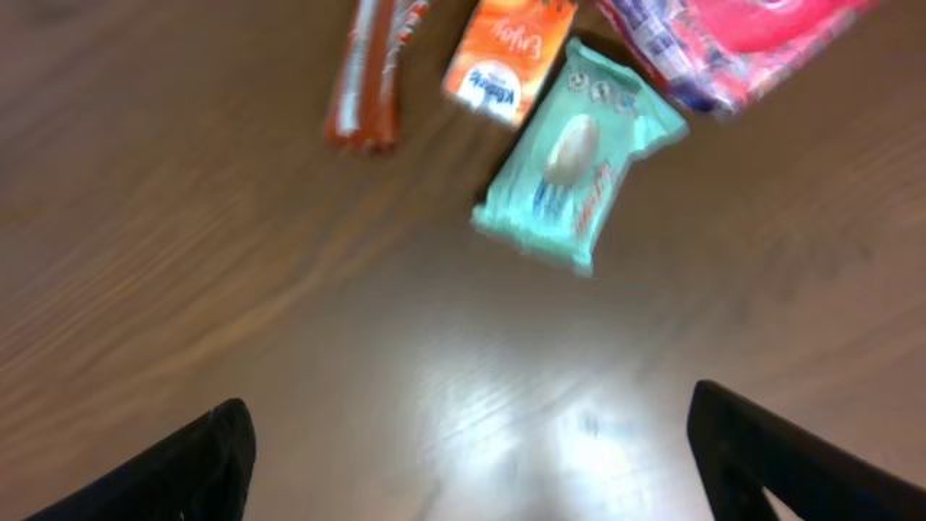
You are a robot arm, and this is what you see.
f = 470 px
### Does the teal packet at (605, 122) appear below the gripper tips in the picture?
no

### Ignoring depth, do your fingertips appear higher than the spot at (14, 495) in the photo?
yes

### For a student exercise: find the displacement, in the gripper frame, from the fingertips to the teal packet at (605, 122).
8.0 cm right, 3.2 cm up, 19.6 cm forward

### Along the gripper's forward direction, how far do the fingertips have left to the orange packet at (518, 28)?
21.8 cm

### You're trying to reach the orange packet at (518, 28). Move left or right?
right

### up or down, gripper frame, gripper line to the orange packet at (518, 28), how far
8.0 cm up

